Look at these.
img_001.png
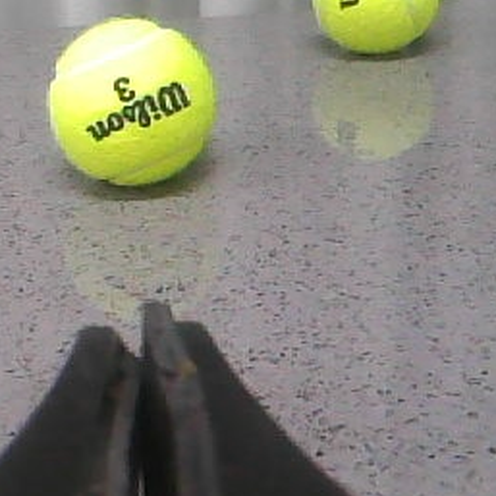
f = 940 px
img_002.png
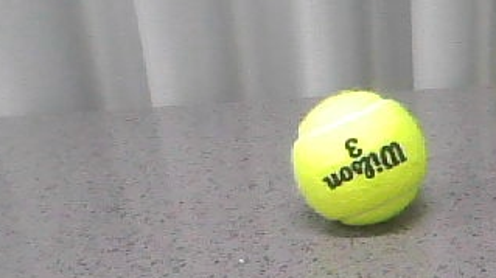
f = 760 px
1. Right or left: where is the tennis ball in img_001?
left
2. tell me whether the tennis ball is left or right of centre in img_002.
right
